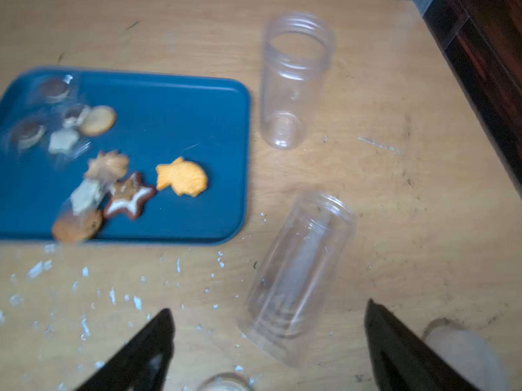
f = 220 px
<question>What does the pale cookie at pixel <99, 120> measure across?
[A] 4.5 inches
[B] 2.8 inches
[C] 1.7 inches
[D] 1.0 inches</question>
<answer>C</answer>
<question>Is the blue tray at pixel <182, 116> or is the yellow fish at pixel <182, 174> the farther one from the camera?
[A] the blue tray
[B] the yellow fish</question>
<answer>A</answer>
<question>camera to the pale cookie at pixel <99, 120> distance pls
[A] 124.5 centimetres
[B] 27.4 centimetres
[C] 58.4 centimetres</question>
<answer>B</answer>
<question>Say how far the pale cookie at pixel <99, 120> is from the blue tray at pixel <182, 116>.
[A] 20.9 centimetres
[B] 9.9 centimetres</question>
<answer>B</answer>
